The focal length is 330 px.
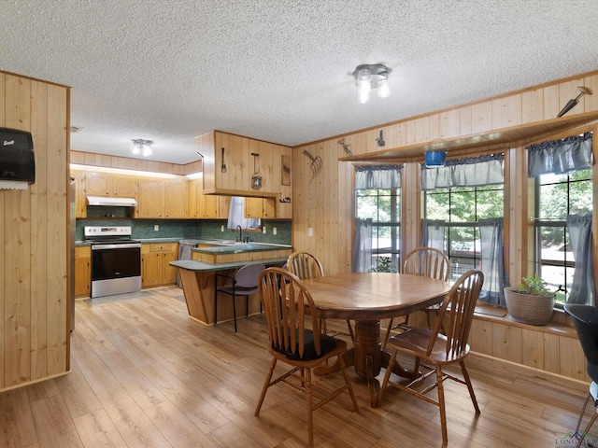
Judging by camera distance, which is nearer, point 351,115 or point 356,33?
point 356,33

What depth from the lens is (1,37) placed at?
1972mm

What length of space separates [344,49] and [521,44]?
111cm

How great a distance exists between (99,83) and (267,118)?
5.10 feet

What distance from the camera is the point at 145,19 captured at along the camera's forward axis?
1808 millimetres

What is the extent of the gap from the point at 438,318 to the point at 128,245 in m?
5.32

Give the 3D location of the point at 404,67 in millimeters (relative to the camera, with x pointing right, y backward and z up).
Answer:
(761, -2371, 1133)

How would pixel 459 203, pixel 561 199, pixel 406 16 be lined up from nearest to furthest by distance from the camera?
pixel 406 16, pixel 561 199, pixel 459 203

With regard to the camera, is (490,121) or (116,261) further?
(116,261)

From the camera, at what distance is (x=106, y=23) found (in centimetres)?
184

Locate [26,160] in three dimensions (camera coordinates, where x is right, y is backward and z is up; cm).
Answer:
(-196, -236, 46)

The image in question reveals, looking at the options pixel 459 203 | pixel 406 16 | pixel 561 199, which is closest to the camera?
pixel 406 16

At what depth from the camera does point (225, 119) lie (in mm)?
3555

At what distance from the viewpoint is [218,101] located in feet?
9.95

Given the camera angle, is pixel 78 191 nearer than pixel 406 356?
No

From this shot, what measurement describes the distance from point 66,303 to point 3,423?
885 millimetres

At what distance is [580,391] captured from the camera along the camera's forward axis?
2434 millimetres

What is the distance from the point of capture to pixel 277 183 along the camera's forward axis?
4703 millimetres

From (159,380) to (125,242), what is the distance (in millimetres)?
3740

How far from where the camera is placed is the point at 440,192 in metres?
3.78

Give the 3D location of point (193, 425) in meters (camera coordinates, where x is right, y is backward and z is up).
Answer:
(-0.66, -2.05, -1.26)

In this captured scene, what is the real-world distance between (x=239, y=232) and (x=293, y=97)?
345 cm

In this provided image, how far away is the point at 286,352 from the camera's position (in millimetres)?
2014
